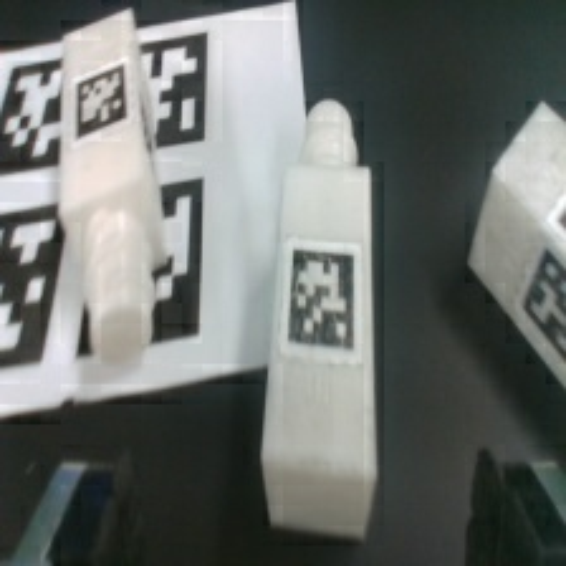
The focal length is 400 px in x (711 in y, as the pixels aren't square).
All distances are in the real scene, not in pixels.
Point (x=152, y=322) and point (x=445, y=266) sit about 11.8 centimeters from each other.
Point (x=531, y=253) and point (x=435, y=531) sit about 6.1 centimeters from each other.
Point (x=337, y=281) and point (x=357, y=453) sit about 3.2 centimeters from each other.
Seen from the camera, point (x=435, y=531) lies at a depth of 12.7 centimeters.
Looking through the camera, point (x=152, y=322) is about 15.8 centimeters away.
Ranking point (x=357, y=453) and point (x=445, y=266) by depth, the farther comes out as point (x=445, y=266).
